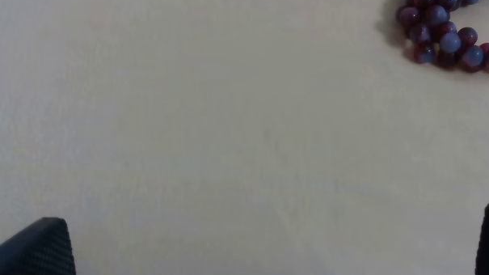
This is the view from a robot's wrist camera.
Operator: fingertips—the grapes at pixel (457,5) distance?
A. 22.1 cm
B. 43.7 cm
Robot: B.
